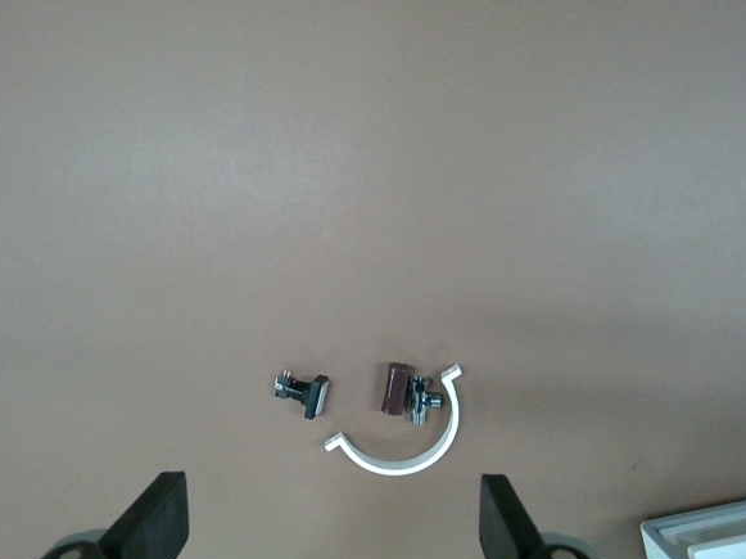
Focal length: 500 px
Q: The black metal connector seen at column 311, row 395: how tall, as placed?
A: 3.1 centimetres
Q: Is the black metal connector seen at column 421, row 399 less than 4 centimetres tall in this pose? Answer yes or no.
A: Yes
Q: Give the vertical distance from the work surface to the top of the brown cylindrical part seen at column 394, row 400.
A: 3.0 centimetres
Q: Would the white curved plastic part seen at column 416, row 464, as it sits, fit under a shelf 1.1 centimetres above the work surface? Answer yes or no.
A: No
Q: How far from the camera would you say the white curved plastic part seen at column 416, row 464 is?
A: 63.4 centimetres
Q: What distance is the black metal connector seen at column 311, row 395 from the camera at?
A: 61.5 centimetres
